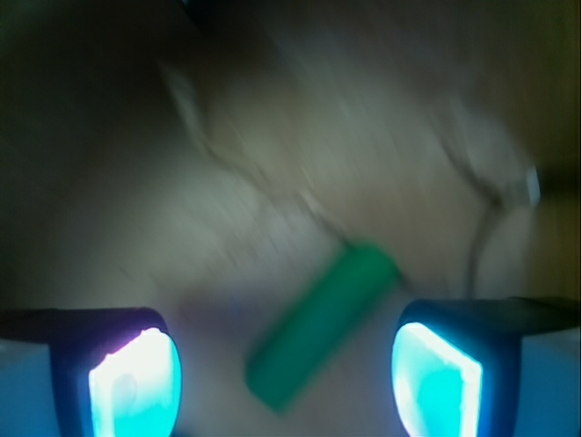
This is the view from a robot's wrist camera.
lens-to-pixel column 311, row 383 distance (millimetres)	115
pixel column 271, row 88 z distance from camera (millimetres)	137
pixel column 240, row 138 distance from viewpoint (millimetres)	134
